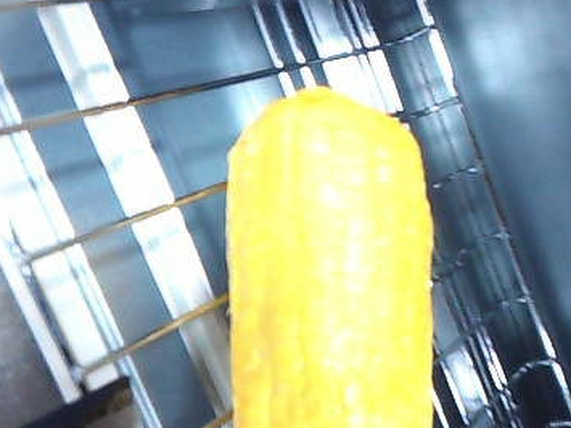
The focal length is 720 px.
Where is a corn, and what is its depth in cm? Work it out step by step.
Location: (328, 372)
Edge pixels: (232, 366), (431, 366)
Span in pixels = 431 - 232 = 199 px
Real span ~ 3.4 cm
Distance from the camera = focal length * real span / span in pixels = 720 * 3.4 / 199 = 12.3 cm
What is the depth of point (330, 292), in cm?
11.9
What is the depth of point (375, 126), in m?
0.131
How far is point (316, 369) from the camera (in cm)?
11.5
